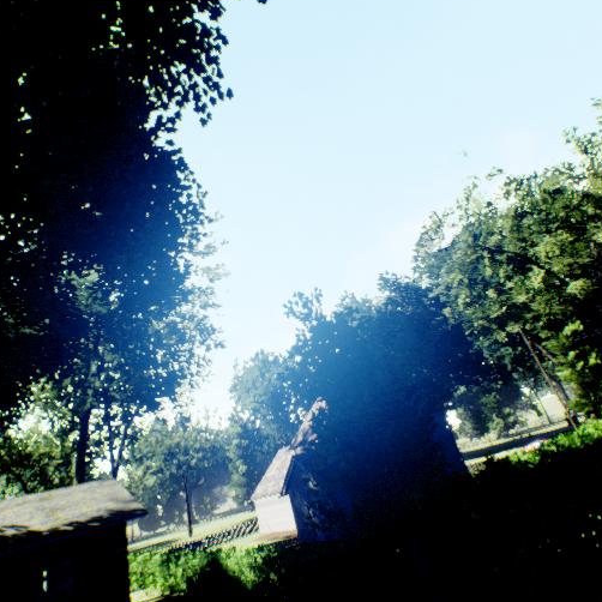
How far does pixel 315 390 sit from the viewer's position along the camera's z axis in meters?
11.6

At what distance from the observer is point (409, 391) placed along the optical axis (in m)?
10.2

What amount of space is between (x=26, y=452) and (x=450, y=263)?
69108 mm

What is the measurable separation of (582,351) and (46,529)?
2256 inches

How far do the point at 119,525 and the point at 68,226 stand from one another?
42.9 feet

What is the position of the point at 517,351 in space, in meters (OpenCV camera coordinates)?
(34.42, 8.08, 63.69)

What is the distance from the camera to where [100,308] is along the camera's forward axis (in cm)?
2010

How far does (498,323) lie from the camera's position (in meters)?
62.3

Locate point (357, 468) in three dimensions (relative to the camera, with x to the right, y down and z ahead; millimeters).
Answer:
(1347, 4007, 9436)

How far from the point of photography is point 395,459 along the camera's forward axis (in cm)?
951

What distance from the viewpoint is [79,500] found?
17704mm

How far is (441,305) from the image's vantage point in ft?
242

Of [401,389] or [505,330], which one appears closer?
[401,389]

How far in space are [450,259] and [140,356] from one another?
64.5 meters

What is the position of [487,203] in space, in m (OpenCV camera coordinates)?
(13.49, -7.12, 28.49)

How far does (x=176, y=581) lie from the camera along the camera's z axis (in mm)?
22804

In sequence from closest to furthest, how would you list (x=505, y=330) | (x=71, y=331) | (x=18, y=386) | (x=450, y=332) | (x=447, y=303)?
(x=18, y=386) → (x=71, y=331) → (x=505, y=330) → (x=447, y=303) → (x=450, y=332)

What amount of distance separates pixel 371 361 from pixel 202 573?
1750cm

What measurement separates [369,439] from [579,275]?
65.3m

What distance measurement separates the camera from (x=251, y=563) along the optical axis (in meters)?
16.5

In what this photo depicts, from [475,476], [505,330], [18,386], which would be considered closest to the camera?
[475,476]

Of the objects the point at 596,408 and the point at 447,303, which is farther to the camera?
the point at 447,303

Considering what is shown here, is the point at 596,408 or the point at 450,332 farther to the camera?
the point at 450,332
